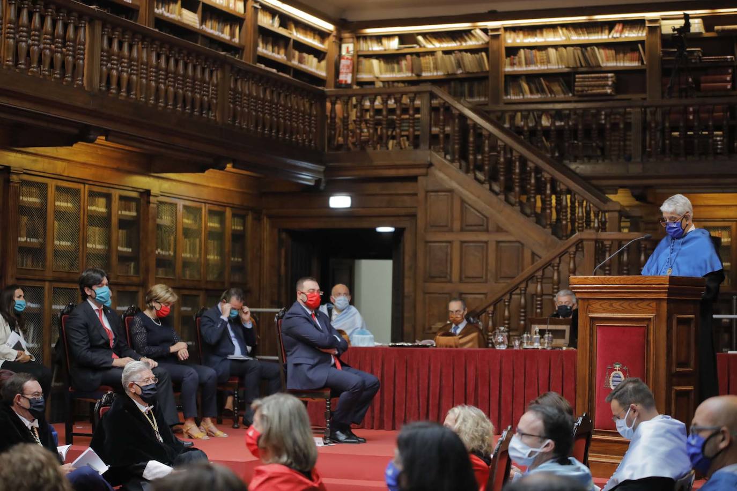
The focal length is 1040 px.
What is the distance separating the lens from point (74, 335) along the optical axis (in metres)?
7.10

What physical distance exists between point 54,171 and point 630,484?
6.31 metres

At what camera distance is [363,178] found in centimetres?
1091

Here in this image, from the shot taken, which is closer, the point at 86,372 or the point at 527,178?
the point at 86,372

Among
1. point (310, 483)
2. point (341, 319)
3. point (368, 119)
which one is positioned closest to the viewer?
point (310, 483)

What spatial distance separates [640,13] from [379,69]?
122 inches

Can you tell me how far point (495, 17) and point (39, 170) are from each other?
5831mm

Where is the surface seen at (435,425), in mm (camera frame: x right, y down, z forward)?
(168, 451, 2605)

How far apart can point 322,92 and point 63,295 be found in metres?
3.51

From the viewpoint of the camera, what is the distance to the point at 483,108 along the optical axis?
11.8m

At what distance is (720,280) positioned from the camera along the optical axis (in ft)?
18.8

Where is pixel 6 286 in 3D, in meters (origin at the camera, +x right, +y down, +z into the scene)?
(-2.77, 0.31, 8.00)

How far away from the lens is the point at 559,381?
738 centimetres

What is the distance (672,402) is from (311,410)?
341 cm

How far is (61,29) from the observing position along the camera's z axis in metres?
7.66

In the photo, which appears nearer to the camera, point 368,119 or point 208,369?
point 208,369

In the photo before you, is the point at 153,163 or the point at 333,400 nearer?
the point at 333,400

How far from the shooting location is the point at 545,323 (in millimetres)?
8812

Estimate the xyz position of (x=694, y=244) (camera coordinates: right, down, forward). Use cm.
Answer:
(178, -1, 569)

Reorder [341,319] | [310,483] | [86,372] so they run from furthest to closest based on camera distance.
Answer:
[341,319] > [86,372] > [310,483]

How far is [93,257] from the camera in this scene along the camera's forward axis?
927 cm

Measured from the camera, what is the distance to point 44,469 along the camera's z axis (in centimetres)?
257

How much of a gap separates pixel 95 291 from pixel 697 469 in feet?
16.2
